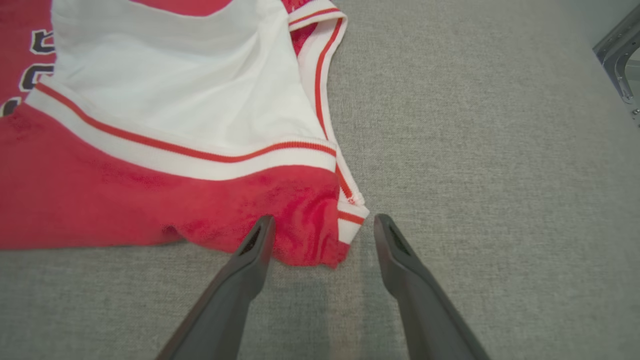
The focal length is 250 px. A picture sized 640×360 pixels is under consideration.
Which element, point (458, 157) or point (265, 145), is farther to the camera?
point (458, 157)

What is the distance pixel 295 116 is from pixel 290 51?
0.043 metres

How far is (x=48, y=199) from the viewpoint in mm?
102

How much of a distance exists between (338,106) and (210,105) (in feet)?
0.229

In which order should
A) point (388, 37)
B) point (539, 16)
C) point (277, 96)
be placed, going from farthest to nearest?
point (539, 16) → point (388, 37) → point (277, 96)

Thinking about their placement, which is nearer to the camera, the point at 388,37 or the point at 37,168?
the point at 37,168

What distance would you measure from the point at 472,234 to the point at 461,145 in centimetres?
5.1

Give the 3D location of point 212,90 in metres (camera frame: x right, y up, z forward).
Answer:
(-0.054, 0.046, 0.128)

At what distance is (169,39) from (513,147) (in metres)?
0.207

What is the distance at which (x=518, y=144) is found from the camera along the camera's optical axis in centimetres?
14.6

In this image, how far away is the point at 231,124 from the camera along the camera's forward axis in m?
0.120

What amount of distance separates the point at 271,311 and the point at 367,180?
0.074 metres

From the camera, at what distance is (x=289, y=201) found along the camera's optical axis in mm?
104

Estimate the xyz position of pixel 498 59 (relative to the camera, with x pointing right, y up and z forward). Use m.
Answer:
(0.135, 0.089, 0.179)

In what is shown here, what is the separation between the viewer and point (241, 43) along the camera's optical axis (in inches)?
5.34

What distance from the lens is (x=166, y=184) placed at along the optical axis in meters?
0.108

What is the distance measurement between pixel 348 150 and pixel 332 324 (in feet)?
0.272

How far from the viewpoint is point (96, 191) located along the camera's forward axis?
0.105 meters

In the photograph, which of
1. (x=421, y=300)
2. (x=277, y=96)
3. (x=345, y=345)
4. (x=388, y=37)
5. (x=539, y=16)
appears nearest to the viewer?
(x=421, y=300)

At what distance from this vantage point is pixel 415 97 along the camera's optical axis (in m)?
0.154

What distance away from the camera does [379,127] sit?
142 mm

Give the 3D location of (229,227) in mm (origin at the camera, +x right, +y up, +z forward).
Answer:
(-36, -20, 103)

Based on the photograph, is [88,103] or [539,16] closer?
[88,103]
